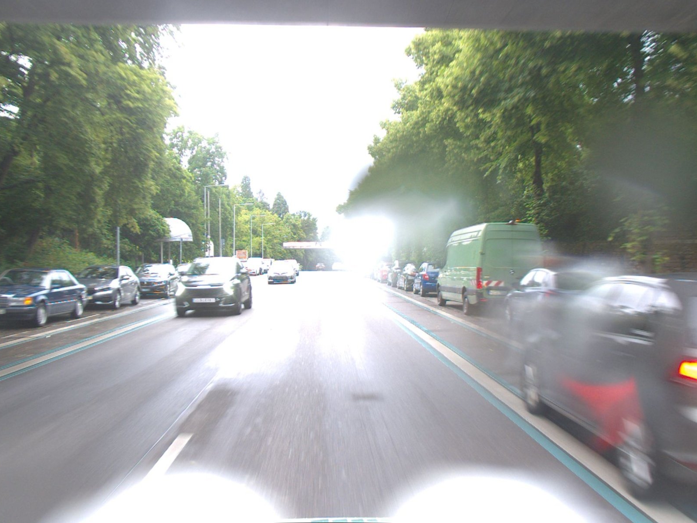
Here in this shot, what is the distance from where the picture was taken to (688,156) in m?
23.8

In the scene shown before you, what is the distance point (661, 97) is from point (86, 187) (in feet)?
74.6

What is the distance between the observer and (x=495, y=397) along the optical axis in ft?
26.8

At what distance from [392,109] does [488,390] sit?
107 feet

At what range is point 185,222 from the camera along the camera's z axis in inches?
2381

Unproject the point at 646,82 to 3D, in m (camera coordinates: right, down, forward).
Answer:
(6.23, -3.57, 14.89)

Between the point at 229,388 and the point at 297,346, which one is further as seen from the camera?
the point at 297,346

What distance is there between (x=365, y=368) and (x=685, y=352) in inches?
242

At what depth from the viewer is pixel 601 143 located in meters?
26.0

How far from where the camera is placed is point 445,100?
1861 cm

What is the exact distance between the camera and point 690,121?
900 inches

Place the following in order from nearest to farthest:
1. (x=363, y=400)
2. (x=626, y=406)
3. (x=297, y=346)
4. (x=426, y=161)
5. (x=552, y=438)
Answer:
1. (x=626, y=406)
2. (x=552, y=438)
3. (x=363, y=400)
4. (x=297, y=346)
5. (x=426, y=161)

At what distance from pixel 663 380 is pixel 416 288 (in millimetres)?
29743

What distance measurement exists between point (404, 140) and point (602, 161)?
30.1 ft

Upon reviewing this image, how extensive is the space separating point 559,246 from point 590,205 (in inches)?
332

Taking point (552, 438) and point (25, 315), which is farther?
point (25, 315)

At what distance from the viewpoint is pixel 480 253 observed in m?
19.9

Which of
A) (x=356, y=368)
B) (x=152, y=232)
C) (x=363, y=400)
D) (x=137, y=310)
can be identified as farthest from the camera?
(x=152, y=232)

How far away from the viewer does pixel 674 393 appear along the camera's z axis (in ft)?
14.5

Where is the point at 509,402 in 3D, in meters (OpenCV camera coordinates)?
(1.78, 1.50, 7.86)

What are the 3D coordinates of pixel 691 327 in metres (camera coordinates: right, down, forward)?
(2.14, 0.39, 4.44)

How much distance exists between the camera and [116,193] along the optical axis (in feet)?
98.8

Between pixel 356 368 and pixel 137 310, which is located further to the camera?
pixel 137 310
